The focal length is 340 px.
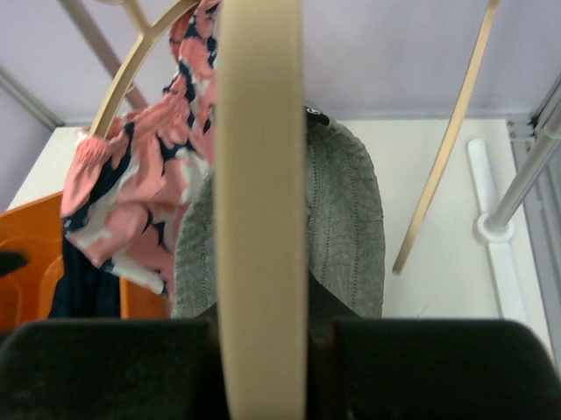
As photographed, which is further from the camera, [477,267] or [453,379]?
[477,267]

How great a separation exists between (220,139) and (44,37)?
889 mm

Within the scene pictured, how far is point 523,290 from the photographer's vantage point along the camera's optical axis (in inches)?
20.13

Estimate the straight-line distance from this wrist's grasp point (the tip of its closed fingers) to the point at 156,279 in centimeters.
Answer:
27.9

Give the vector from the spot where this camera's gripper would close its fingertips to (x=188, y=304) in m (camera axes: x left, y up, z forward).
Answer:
(0.044, -0.024, 0.014)

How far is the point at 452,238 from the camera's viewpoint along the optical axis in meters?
0.580

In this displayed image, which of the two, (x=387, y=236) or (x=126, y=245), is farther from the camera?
(x=387, y=236)

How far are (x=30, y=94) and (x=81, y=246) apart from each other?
2.560 feet

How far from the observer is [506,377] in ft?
0.101

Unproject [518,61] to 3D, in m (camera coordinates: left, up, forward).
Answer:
(-0.411, 0.267, 0.594)

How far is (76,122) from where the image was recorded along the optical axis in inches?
36.40

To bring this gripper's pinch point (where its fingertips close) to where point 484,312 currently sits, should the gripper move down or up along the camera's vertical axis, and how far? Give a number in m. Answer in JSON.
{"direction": "down", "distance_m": 0.131}

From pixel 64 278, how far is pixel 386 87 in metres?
0.678

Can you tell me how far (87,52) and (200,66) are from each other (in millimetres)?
465

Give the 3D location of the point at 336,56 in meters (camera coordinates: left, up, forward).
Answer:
(-0.098, 0.295, 0.640)

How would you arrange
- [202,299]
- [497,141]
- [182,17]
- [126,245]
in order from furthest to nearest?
[497,141], [182,17], [126,245], [202,299]

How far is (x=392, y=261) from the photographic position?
0.580 metres

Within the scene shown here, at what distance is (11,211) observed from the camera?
0.571 meters

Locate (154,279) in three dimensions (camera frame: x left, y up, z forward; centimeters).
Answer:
(14.4, -7.4, 38.2)

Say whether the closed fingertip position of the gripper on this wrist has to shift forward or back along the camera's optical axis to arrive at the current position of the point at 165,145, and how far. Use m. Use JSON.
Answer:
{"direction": "forward", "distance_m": 0.229}

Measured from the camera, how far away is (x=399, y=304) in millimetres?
545

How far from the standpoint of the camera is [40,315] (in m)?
0.635

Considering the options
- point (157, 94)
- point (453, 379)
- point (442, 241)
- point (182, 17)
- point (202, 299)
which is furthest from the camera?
point (157, 94)

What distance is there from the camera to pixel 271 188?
51 millimetres

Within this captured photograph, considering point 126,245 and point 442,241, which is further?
point 442,241

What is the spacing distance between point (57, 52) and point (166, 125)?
1.841ft

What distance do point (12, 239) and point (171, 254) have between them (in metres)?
0.375
